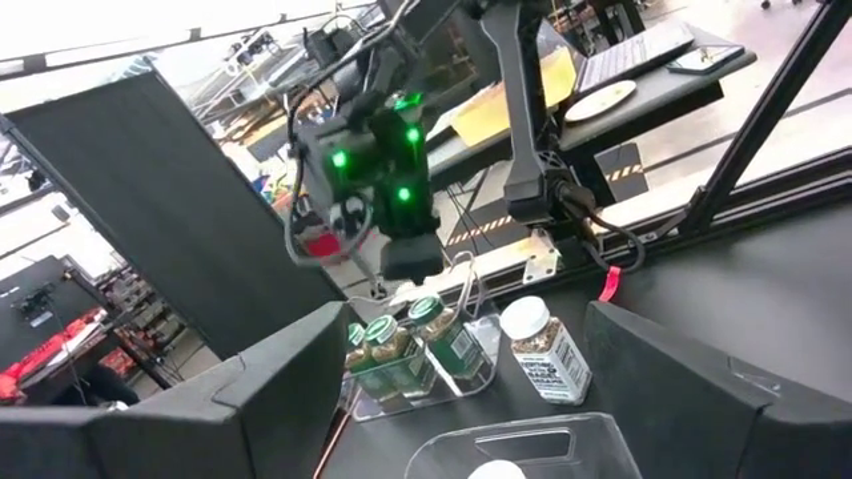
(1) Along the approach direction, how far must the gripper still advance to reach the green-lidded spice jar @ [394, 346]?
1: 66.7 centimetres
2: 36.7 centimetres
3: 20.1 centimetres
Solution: 2
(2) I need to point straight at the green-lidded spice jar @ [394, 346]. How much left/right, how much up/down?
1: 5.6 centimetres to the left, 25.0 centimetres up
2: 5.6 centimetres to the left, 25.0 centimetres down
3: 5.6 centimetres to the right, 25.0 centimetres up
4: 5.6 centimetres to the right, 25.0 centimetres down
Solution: 2
